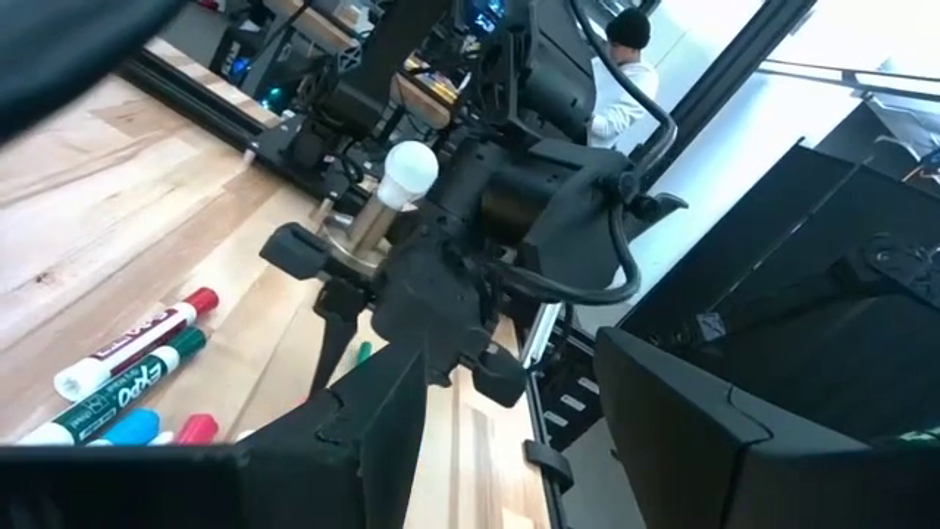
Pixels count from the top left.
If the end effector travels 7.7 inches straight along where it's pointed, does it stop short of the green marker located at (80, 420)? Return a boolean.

false

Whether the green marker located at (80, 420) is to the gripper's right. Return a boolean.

false

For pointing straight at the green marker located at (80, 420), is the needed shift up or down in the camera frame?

down

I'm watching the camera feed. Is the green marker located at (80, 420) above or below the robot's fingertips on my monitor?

below

